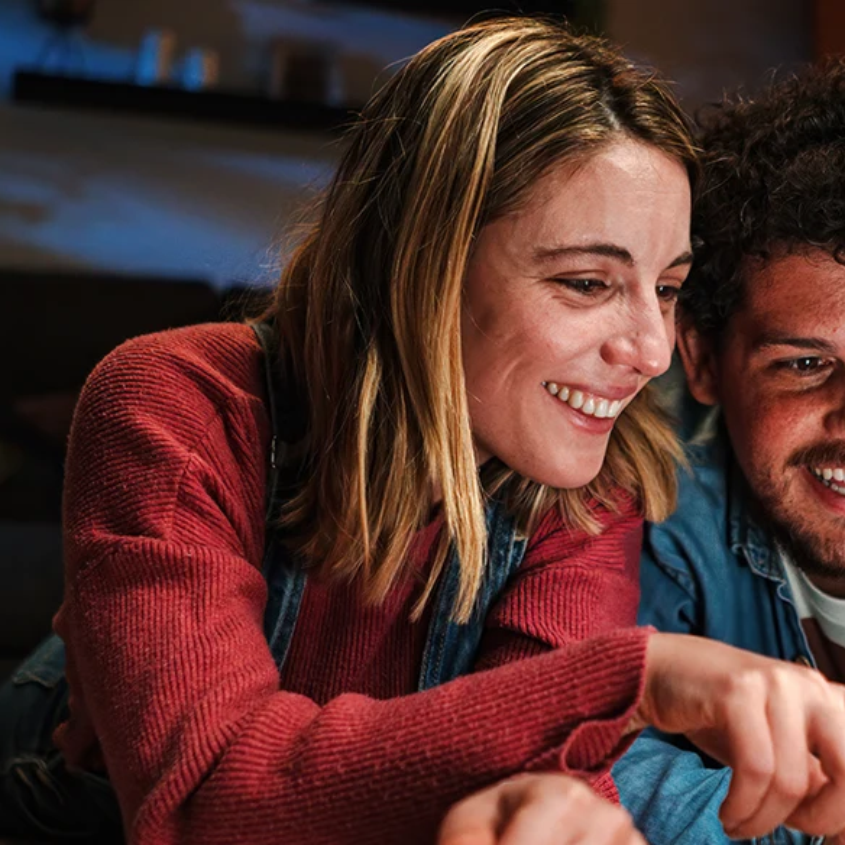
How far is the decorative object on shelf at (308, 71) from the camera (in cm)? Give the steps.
Opposite edges: (266, 80), (340, 80)
Physical size ≈ 16.9 cm
Size in pixels = 340 - 266 = 74 px
Focal length ≈ 1640 px
Distance from the camera = focal length * physical size / size in pixels = 1640 * 16.9 / 74 = 374.5 cm
